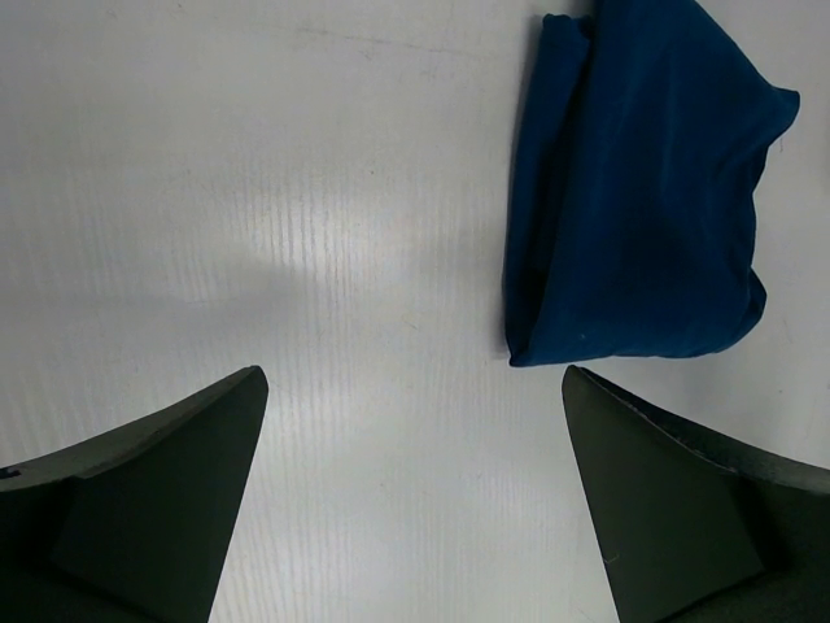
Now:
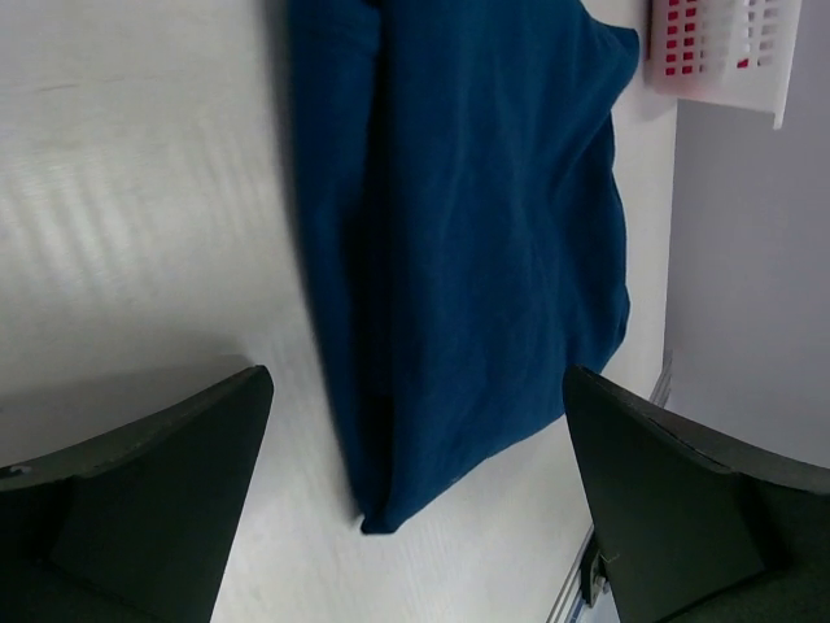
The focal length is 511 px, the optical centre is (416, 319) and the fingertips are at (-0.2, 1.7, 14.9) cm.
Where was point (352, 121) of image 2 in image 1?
[560, 96]
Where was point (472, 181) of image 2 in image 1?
[632, 133]
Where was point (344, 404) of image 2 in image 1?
[513, 271]
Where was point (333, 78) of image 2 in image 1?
[555, 71]
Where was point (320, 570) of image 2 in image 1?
[471, 373]
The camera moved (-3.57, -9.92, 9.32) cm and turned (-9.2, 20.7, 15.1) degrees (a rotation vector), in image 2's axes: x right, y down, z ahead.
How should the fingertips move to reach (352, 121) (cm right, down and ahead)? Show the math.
Match in image 1: (560, 96)
Lens distortion: small
Corrected for the turn = (560, 96) rotated by (9.2, -20.7, -15.1) degrees = (299, -13)
Shift in y = -13 - 121 = -134 px
Pixels from centre = -13 - 319 = -332 px
Depth = (focal length · move down - pixels from centre · move ahead) / shift = (511 · (-9.92) - (-332) · 9.32) / (-134) = (-5069.12 - (-3094.24)) / (-134) = -1974.88 / (-134) = 14.7 cm
Right of the camera = (x - centre x) · depth / focal length = (352 - 416) · 14.7 / 511 = -1.8 cm
Down from the camera = (y - centre y) · depth / focal length = (121 - 319) · 14.7 / 511 = -5.7 cm
From the fingertips = (right, down, depth) - fingertips = (-1.8, -5.7, 14.7) - (-0.2, 1.7, 14.9) = (-1.6, -7.4, -0.2) cm
Between the fingers? no
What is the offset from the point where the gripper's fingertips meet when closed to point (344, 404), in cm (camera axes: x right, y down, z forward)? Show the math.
Match in image 1: (513, 271)
Lens distortion: small
Corrected for the turn = (513, 271) rotated by (9.2, -20.7, -15.1) degrees = (300, 186)
Shift in y = 186 - 404 = -218 px
Pixels from centre = 186 - 319 = -133 px
Depth = (focal length · move down - pixels from centre · move ahead) / shift = (511 · (-9.92) - (-133) · 9.32) / (-218) = (-5069.12 - (-1239.56)) / (-218) = -3829.56 / (-218) = 17.6 cm
Right of the camera = (x - centre x) · depth / focal length = (344 - 416) · 17.6 / 511 = -2.5 cm
Down from the camera = (y - centre y) · depth / focal length = (404 - 319) · 17.6 / 511 = 2.9 cm
From the fingertips = (right, down, depth) - fingertips = (-2.5, 2.9, 17.6) - (-0.2, 1.7, 14.9) = (-2.3, 1.2, 2.7) cm
Between the fingers? no
